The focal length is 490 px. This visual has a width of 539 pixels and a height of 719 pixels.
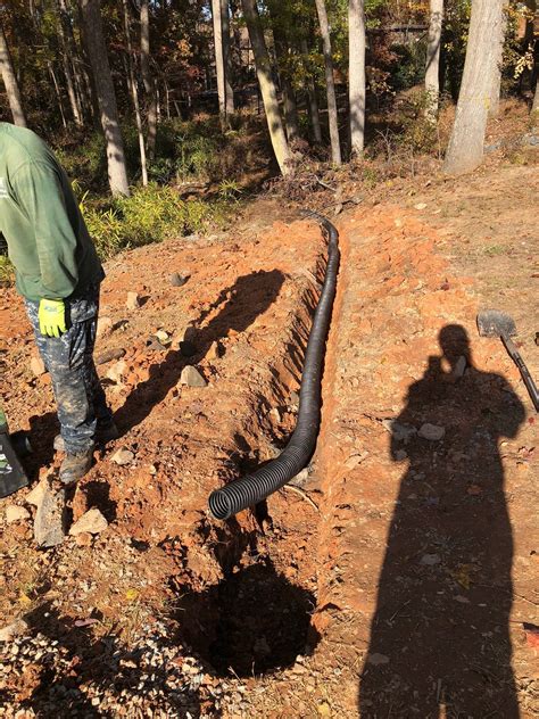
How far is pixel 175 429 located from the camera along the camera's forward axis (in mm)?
3912

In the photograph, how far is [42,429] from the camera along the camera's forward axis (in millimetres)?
4047

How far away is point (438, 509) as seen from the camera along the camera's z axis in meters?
3.35

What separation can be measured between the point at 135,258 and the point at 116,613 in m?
6.63

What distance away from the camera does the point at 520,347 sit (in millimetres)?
4609

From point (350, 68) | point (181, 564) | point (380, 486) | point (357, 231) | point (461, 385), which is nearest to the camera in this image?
point (181, 564)

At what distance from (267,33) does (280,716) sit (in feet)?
67.6

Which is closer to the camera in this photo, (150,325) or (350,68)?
(150,325)

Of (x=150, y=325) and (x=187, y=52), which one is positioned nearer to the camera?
(x=150, y=325)

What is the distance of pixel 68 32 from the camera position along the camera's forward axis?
714 inches

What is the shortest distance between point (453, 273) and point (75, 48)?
20.2 meters

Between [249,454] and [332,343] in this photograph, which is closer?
[249,454]

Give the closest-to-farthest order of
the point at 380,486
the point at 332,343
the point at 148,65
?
the point at 380,486, the point at 332,343, the point at 148,65

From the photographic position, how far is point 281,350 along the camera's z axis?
17.2 ft

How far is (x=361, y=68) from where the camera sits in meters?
11.1

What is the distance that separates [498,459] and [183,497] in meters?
2.33

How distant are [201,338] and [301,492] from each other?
222cm

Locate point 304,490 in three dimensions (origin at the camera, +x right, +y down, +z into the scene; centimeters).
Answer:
(29, 108, 401)

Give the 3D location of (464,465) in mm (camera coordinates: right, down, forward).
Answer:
(1474, 803, 3686)

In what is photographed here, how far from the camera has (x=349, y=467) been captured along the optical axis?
3.83 meters

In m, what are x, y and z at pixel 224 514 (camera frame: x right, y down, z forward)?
(-0.30, 1.03, 3.23)

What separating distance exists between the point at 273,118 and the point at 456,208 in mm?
5374

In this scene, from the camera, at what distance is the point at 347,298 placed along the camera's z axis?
632 centimetres
